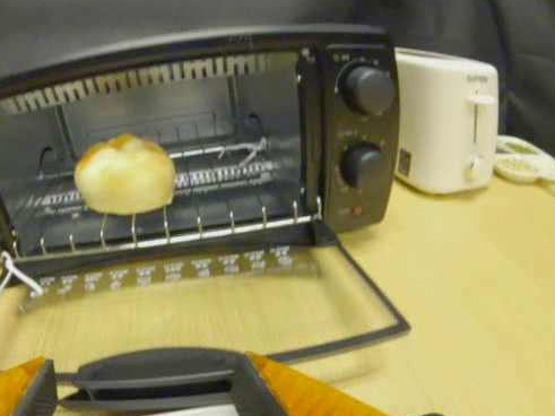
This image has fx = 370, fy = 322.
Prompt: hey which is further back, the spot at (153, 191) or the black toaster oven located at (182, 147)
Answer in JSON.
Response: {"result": "black toaster oven located at (182, 147)"}

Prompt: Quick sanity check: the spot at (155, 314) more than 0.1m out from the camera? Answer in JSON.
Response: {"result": true}

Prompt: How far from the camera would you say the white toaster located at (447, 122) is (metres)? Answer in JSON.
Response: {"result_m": 0.334}

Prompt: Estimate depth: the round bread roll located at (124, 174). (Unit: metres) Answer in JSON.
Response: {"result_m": 0.223}

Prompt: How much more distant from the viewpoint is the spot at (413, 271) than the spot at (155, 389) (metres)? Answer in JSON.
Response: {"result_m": 0.143}

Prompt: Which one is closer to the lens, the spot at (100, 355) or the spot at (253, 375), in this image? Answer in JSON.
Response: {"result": "spot at (253, 375)"}

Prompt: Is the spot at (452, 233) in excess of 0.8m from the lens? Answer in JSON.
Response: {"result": false}

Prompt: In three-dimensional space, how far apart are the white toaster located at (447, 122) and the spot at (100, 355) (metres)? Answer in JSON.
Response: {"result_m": 0.373}

